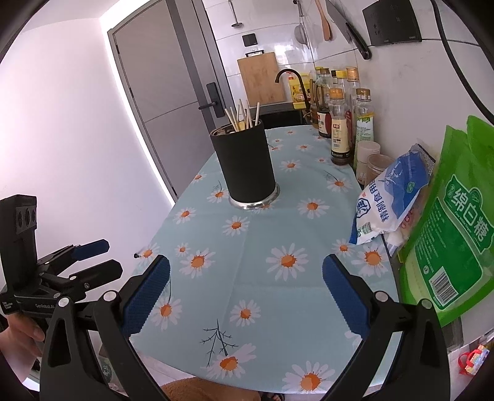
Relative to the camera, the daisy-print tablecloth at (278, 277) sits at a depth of 10.2 in.
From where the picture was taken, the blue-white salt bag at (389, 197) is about 9.1 in away.
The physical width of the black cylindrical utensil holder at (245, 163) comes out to 3.9 in.
